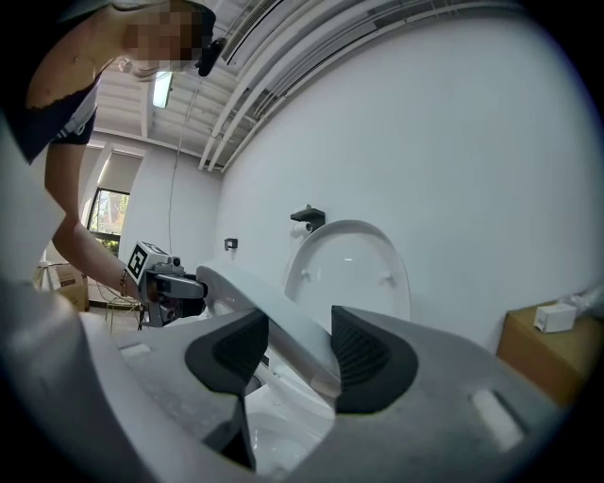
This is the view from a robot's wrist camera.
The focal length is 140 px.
**Question:** What's the depth of point <251, 227> in this frame?
**Answer:** 1.27 metres

**Question:** What's the depth of the seat at <283, 325> in this frame?
**Answer:** 0.09 metres

**Question:** What's the depth of point <296, 207> in this frame?
**Answer:** 0.87 metres

